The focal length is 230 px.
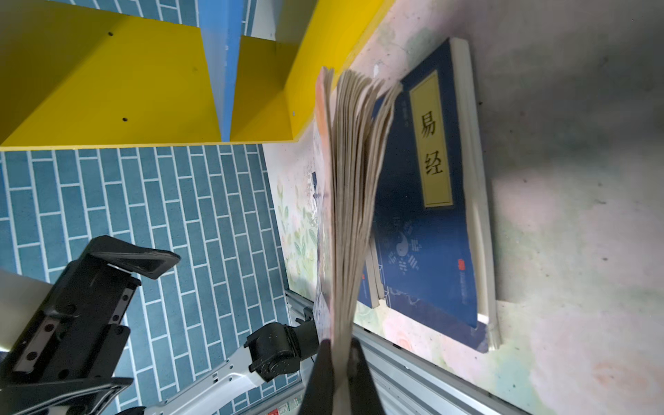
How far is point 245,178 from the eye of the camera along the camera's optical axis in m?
0.774

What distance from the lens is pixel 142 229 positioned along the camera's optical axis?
0.635 metres

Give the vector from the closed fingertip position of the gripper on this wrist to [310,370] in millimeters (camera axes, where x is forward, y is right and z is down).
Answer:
(529, -71, 332)

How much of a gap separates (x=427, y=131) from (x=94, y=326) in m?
0.328

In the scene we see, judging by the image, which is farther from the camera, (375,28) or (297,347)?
(297,347)

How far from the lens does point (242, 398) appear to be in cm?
70.7

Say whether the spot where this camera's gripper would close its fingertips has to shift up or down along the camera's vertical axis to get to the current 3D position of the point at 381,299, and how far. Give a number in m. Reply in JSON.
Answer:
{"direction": "down", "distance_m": 0.051}

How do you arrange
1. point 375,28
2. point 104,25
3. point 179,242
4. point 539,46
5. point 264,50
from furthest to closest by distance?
point 179,242
point 264,50
point 104,25
point 375,28
point 539,46

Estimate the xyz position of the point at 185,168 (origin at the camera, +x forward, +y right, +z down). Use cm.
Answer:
(70.0, -45.3, -13.6)

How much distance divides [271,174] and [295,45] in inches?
14.65

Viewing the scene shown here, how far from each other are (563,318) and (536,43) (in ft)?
0.512

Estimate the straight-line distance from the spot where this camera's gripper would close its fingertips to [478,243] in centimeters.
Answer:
12.4

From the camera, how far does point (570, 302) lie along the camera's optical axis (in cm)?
14.2

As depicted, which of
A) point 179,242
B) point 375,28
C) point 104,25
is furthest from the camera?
point 179,242

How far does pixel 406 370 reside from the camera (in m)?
0.292

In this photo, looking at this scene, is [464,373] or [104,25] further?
[104,25]

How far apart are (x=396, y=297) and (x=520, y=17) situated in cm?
24.0

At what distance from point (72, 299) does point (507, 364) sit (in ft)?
1.178

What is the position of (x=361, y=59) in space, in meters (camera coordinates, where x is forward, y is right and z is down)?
(0.270, 0.029, -0.170)

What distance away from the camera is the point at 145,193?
64.7cm

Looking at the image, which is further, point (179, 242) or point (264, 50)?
point (179, 242)

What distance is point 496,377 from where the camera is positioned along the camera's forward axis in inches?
7.53

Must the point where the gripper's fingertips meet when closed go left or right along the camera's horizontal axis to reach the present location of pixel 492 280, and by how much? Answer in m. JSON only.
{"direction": "right", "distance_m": 0.111}

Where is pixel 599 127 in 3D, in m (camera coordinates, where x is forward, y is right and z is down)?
(0.120, 0.135, -0.044)

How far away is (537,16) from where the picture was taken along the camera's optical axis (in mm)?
135

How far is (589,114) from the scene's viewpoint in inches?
4.84

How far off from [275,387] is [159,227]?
1.901 ft
